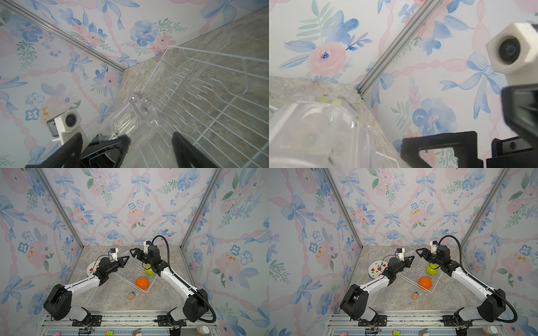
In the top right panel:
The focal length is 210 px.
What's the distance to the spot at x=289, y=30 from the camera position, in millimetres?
I'd estimate 468 millimetres.

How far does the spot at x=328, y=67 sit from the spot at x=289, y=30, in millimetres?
approx 195 millimetres

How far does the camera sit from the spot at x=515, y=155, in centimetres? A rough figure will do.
Estimated at 17 centimetres.

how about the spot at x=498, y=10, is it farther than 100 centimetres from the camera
No

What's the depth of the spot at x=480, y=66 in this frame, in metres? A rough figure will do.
The camera is 0.68 metres from the spot at x=480, y=66.

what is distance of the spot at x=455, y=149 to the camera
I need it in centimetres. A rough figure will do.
It's about 20 centimetres away.

